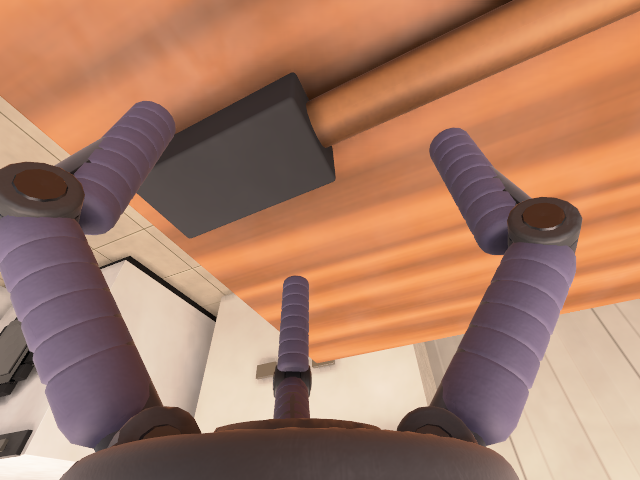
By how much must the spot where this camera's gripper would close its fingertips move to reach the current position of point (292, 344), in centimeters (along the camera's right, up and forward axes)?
(-0.5, -6.4, 1.0)

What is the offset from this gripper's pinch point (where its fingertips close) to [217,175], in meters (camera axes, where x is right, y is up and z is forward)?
(-0.040, 0.012, 0.015)

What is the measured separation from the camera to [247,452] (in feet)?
0.111

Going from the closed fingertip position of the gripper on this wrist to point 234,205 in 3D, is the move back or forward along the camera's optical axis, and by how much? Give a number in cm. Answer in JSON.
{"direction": "forward", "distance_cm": 2.8}

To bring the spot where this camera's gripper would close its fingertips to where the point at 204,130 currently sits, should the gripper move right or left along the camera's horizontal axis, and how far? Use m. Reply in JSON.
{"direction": "left", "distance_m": 0.045}

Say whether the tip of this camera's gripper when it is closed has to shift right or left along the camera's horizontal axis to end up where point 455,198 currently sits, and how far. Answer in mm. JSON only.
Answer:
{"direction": "right", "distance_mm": 47}

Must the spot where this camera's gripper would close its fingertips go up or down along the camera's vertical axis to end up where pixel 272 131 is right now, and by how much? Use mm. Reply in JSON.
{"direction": "up", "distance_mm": 27}

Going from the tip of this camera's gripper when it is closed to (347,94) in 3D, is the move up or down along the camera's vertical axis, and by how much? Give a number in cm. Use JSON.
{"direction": "up", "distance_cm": 4.3}

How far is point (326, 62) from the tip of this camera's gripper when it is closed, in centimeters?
6.2

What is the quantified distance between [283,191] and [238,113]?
3.9 centimetres

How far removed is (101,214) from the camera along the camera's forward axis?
0.227ft

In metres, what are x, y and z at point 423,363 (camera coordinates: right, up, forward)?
(0.457, -0.545, 1.378)

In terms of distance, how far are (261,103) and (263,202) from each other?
46 mm

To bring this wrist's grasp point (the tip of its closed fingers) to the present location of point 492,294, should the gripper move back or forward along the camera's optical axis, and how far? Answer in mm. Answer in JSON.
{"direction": "back", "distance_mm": 62}

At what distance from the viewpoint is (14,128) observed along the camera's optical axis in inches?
42.85

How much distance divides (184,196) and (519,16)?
0.154m

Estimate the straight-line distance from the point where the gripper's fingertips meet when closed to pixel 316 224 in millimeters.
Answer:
82

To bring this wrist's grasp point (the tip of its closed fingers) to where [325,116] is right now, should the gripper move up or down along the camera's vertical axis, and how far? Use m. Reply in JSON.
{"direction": "up", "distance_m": 0.035}

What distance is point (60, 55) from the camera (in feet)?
0.438

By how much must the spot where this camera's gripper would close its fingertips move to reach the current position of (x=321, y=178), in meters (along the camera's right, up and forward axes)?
(0.008, 0.011, 0.018)
